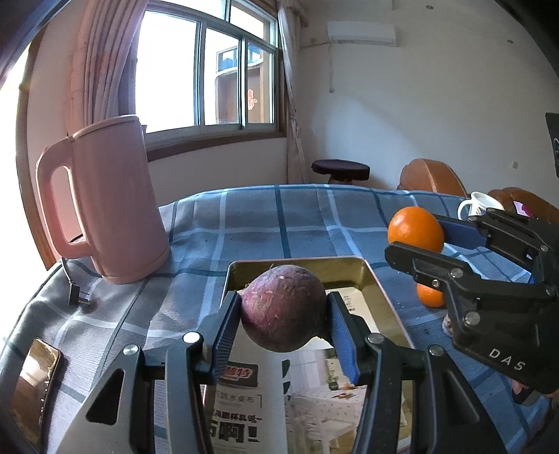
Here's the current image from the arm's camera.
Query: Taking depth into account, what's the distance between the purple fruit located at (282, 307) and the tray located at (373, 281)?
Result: 0.137m
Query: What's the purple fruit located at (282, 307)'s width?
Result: 0.046m
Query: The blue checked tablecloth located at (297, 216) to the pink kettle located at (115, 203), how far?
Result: 0.293m
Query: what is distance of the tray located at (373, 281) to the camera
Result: 0.198m
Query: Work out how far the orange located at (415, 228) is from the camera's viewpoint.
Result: 0.106m
